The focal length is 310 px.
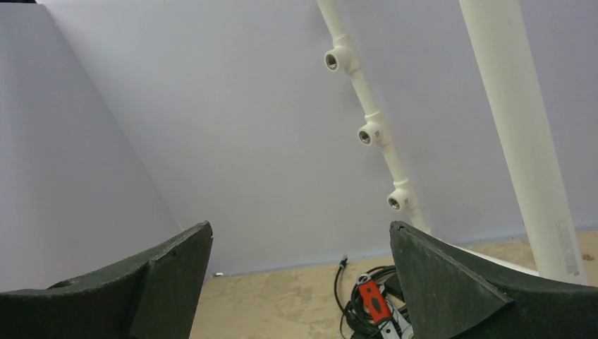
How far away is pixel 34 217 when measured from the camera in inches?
27.37

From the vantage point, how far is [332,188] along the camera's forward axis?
2.376 ft

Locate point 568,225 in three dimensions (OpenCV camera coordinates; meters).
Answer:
(0.161, 0.032, 0.185)

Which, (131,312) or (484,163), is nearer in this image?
(131,312)

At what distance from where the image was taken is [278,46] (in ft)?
2.08

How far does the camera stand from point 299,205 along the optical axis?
0.78 m

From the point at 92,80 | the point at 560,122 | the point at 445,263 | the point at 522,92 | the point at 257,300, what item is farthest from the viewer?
the point at 92,80

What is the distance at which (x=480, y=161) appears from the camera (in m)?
0.57

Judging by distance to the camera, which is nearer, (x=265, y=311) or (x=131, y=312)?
(x=131, y=312)

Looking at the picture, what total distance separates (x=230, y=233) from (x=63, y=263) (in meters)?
0.41

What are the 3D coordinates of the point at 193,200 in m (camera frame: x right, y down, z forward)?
(-0.337, 0.080, 0.926)

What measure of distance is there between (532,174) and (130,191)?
969mm

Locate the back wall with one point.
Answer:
[301, 229]

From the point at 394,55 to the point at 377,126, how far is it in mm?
130

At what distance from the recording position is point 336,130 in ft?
2.17

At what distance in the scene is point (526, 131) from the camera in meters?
0.17

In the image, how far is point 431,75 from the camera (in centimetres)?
54.4

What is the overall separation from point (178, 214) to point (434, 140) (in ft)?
2.59
